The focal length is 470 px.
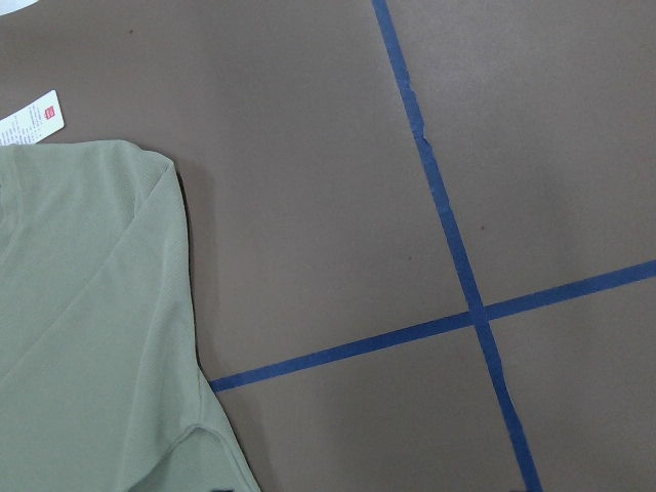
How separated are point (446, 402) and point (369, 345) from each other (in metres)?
0.066

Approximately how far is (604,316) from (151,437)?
347mm

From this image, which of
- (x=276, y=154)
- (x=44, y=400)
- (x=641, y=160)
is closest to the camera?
(x=641, y=160)

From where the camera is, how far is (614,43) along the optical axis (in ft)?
1.043

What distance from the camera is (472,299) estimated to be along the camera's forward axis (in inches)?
13.06

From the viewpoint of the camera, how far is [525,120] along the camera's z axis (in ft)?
1.084

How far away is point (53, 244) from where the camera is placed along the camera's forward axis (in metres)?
0.435

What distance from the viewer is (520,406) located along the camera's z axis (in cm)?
31.8

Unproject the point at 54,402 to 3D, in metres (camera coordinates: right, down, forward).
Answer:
(-0.243, 0.140, 0.419)

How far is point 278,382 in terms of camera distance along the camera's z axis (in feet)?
1.205

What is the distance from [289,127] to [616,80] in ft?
0.767

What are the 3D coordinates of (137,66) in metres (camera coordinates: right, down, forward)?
(-0.173, -0.161, 0.427)

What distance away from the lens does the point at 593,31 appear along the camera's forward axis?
1.057 feet

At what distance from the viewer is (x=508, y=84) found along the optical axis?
0.335 metres

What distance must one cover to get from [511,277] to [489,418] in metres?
0.098

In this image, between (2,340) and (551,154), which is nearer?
(551,154)

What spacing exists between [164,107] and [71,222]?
0.137 metres

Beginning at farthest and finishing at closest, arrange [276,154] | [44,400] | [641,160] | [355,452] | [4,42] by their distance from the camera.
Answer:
[4,42] → [44,400] → [276,154] → [355,452] → [641,160]

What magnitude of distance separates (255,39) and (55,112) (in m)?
0.211

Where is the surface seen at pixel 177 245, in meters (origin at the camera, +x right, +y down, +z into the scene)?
(-0.124, 0.001, 0.390)

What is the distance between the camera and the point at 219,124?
399 millimetres

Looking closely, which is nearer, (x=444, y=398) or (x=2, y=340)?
(x=444, y=398)

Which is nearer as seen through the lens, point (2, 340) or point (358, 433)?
point (358, 433)
